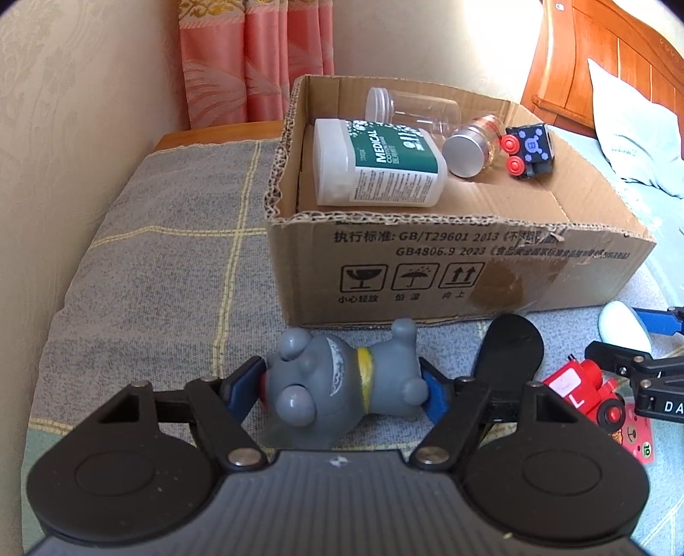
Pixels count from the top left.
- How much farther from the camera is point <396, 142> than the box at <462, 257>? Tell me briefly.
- About 5.7 centimeters further away.
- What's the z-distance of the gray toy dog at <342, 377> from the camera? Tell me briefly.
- About 11.5 centimeters from the camera.
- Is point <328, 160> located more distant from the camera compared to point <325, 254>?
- Yes.
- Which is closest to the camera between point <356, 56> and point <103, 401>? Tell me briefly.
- Point <103, 401> is nearer.
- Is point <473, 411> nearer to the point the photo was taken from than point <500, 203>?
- Yes.
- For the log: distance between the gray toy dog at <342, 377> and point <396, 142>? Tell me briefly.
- Around 15.3 centimeters, point to point.
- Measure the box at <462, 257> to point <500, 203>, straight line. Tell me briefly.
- It comes to 13.7 centimeters.
